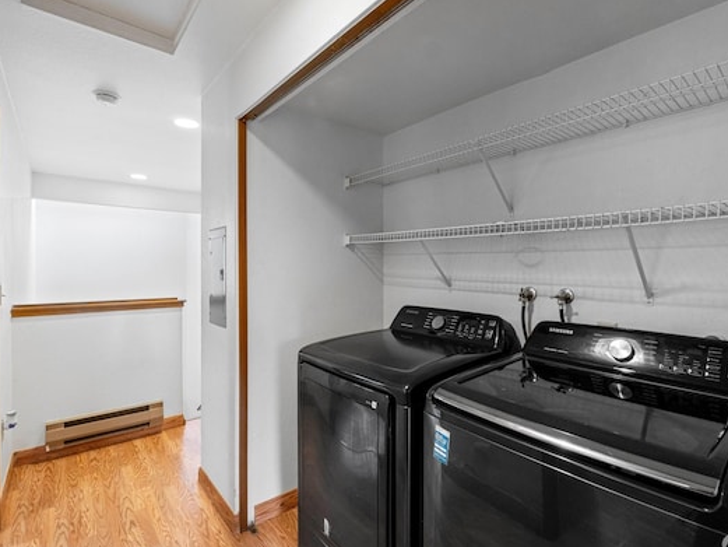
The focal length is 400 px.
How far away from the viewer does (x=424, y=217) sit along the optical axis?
2.25 metres

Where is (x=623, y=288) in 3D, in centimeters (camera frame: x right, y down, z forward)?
(96, 6, 142)

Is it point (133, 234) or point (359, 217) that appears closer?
point (359, 217)

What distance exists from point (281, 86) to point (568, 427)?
1522 mm

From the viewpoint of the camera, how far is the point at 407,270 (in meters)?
2.35

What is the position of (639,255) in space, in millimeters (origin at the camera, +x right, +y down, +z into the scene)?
(984, -65, 1376)

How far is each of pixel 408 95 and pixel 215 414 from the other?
1991 millimetres

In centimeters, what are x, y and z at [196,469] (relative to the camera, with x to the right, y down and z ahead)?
(-113, 133, 274)

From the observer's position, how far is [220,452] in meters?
2.22

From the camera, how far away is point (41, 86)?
224 cm

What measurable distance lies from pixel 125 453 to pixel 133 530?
109 cm

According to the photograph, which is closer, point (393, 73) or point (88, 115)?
point (393, 73)

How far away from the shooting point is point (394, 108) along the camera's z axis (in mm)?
2092

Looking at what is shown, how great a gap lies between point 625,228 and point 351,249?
144 centimetres

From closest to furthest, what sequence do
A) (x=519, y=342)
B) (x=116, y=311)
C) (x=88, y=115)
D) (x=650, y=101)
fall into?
(x=650, y=101)
(x=519, y=342)
(x=88, y=115)
(x=116, y=311)

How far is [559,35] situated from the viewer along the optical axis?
1.40 m

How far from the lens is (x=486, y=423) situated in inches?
38.0

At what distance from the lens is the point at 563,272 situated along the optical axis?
5.22 ft

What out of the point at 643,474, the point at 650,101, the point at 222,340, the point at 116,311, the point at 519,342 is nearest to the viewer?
the point at 643,474

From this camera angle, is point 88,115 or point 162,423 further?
point 162,423

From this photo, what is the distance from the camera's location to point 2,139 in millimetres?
2238

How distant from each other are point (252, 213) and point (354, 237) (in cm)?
59

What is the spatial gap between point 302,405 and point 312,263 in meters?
0.83
